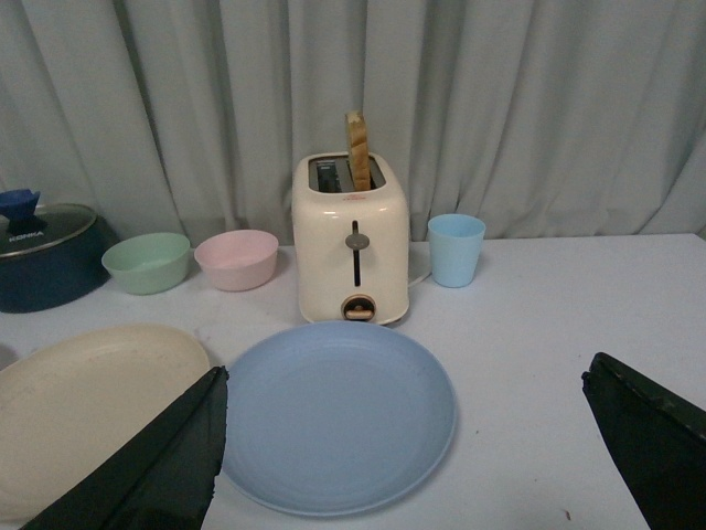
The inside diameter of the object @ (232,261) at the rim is 11.1 centimetres.
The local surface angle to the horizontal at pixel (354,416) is 1 deg.
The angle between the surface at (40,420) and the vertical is 87 deg.
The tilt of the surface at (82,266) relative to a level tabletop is 88 deg.
